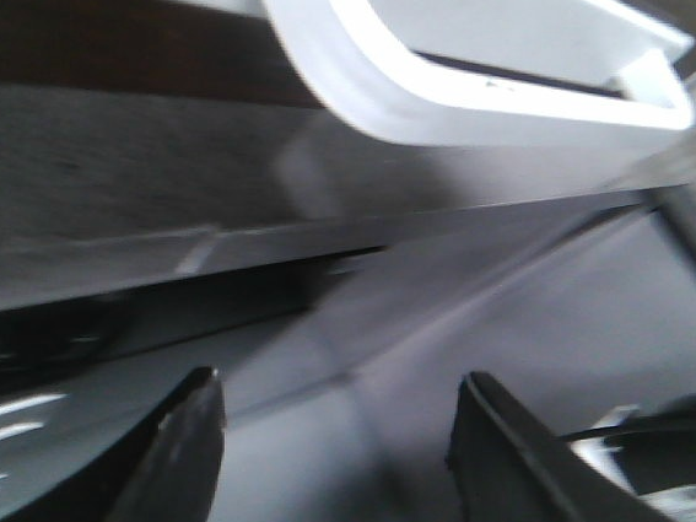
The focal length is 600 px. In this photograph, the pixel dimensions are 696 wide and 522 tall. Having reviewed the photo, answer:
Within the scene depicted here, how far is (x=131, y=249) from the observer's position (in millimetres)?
239

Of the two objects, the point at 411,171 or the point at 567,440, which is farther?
the point at 567,440

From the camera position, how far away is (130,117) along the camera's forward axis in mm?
259

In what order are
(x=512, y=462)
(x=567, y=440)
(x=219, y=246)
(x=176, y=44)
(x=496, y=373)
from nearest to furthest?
(x=512, y=462) < (x=176, y=44) < (x=219, y=246) < (x=567, y=440) < (x=496, y=373)

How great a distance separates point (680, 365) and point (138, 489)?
79.4cm

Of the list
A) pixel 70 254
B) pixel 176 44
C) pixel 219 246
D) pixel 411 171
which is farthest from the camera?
pixel 411 171

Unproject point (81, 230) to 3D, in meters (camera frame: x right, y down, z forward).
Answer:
(-0.098, -0.011, 0.222)

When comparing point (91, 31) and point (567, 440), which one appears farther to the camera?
point (567, 440)

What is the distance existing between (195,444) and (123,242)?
16.0 cm

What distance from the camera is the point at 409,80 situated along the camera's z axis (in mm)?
90

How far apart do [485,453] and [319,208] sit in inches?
8.59

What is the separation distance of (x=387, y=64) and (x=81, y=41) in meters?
0.06

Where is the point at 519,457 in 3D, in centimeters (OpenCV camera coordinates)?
(2.4, 2.7, 8.5)

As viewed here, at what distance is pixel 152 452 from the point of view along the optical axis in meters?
0.08

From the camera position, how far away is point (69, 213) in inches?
8.75

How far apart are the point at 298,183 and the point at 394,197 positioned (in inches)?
2.98

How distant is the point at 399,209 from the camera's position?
35.7 centimetres

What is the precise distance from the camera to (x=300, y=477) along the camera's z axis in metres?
0.97

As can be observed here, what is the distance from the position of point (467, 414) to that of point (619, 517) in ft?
0.13

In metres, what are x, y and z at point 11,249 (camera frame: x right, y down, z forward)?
(-0.113, -0.004, 0.204)

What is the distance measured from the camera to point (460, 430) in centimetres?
11.3

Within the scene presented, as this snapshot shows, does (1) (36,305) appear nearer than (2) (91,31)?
No

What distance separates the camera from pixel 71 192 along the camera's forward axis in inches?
8.93
